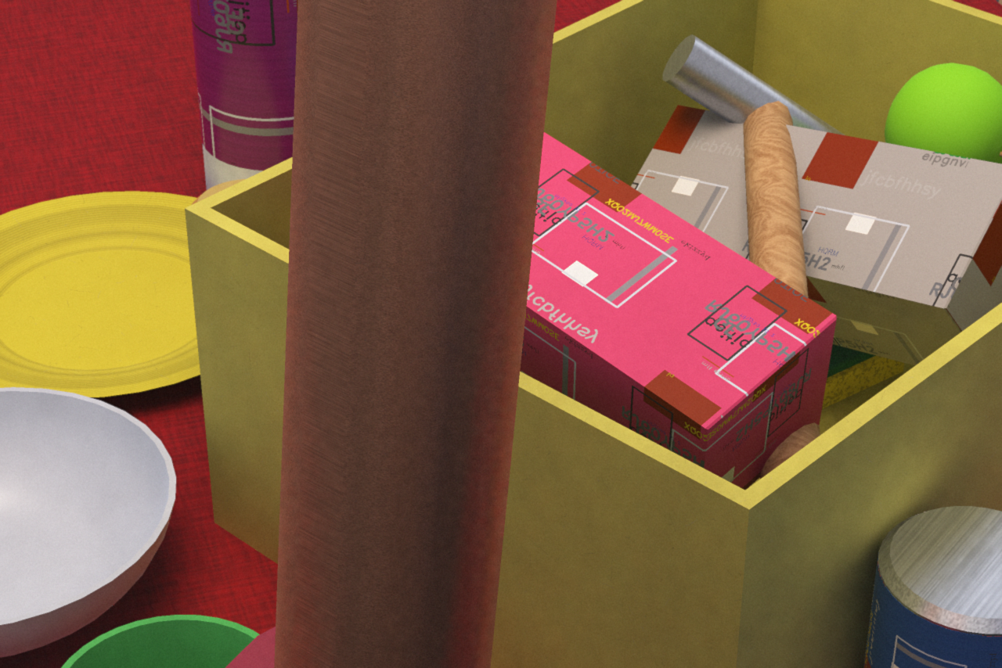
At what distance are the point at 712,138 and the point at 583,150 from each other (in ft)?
0.232

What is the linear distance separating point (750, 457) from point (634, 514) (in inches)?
2.56

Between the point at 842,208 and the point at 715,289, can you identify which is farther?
the point at 842,208

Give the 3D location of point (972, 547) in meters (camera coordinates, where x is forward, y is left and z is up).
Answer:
(0.804, -0.179, -0.081)

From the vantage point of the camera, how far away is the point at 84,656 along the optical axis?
792mm

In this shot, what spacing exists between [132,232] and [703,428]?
0.519 meters

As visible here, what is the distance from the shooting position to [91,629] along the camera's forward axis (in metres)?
0.929

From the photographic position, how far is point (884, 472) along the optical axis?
0.797 m

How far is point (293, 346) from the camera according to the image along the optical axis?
59.0 cm

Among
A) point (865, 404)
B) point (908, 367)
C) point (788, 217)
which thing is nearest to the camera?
point (865, 404)

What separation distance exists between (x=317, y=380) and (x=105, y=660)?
265 millimetres

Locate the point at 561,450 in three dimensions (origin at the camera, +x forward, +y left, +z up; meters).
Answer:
(0.786, -0.023, -0.043)

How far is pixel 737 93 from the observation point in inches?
40.82

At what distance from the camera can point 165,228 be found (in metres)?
1.194

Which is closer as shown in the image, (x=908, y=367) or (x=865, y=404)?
(x=865, y=404)

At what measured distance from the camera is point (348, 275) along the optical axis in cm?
55.9

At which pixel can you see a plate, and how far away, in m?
[97, 294], 1.149 m

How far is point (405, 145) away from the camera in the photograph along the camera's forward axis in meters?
0.537
